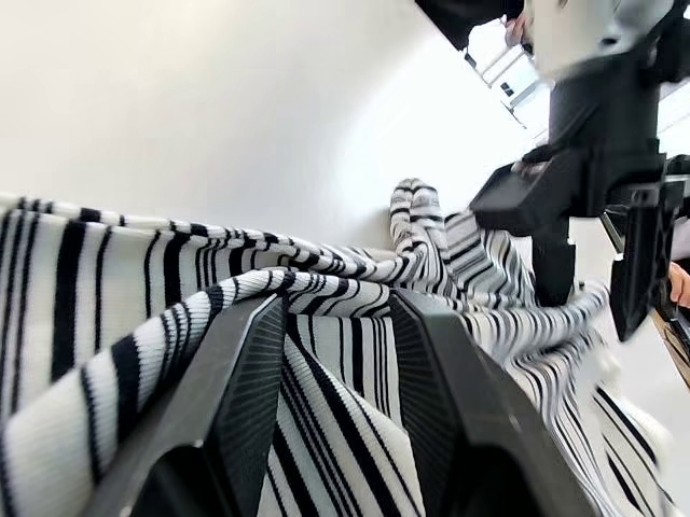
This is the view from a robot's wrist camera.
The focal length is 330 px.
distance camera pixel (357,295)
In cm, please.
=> 13.3 centimetres
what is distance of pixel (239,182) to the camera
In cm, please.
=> 14.7 centimetres
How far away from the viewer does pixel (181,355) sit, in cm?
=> 6.8 centimetres
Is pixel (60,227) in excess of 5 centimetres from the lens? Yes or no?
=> yes
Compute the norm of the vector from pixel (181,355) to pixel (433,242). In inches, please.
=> 5.9 inches
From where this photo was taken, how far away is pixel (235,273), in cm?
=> 11.3 centimetres
